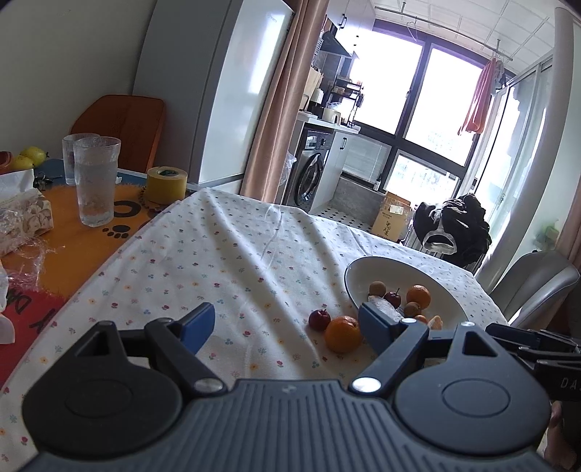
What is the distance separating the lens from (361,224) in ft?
8.94

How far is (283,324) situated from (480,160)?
2684 millimetres

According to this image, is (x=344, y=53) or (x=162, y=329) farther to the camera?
(x=344, y=53)

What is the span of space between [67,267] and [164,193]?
9.29 inches

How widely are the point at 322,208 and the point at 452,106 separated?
178.0 centimetres

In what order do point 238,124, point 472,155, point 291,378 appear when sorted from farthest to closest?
point 472,155 → point 238,124 → point 291,378

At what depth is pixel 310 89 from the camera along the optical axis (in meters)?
1.59

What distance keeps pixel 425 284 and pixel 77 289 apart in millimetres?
488

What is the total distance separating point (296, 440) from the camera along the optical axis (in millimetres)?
42

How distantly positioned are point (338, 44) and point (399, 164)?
1457 mm

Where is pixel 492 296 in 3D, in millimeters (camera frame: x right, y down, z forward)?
(1070, 282, 1084)

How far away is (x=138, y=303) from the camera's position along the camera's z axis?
244 mm

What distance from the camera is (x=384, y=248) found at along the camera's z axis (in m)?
0.55

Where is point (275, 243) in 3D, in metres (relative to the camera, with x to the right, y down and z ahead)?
(-0.020, 0.001, 0.440)

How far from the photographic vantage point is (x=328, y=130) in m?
1.91

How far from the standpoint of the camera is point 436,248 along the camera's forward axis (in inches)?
47.16

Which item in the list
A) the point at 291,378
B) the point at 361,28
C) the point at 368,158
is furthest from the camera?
the point at 368,158

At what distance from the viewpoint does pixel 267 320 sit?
0.933 ft

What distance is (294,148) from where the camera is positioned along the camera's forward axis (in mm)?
1614

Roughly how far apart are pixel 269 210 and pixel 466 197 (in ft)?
3.80

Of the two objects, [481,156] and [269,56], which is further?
[481,156]

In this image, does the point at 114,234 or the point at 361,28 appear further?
the point at 361,28

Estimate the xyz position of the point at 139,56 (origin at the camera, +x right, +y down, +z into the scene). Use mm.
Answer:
(-686, -869, 892)
